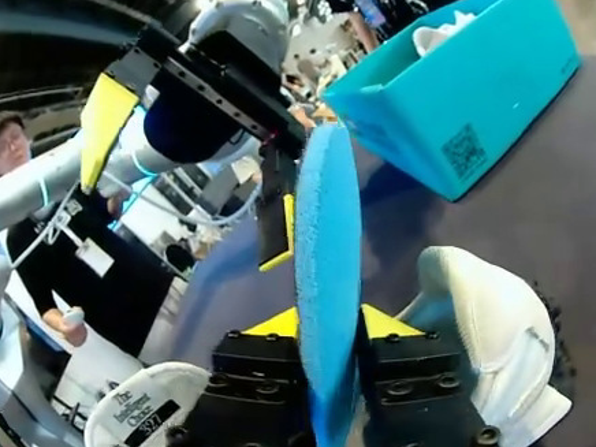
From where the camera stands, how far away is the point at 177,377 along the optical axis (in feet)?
0.350

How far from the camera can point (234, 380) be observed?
7.3 centimetres

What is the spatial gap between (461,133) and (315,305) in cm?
24.2

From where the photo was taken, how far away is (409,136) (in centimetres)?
24.3

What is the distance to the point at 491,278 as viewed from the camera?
7.7 cm

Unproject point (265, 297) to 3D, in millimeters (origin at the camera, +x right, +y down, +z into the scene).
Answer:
(-51, 115, 436)

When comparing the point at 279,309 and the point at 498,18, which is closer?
the point at 498,18

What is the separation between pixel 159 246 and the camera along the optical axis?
134.24 inches

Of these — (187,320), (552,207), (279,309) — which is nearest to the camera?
(552,207)

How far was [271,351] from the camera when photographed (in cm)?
8.0

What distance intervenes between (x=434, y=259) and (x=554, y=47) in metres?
0.351

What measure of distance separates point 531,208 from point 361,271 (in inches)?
7.42

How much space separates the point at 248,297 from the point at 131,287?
64.7cm

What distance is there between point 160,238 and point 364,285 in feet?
12.362

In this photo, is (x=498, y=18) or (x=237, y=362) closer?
(x=237, y=362)

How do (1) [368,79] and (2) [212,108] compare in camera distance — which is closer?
(2) [212,108]

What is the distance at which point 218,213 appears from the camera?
2713mm

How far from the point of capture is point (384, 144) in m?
0.359

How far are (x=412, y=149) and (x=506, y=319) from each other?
230 millimetres

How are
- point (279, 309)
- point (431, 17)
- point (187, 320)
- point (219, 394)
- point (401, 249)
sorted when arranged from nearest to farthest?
point (219, 394) → point (401, 249) → point (279, 309) → point (431, 17) → point (187, 320)

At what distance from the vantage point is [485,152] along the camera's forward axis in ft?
0.791

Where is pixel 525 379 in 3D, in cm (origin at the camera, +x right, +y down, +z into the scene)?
(7.6, 5.7, 6.5)

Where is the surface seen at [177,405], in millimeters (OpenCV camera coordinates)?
(-59, 85, 106)
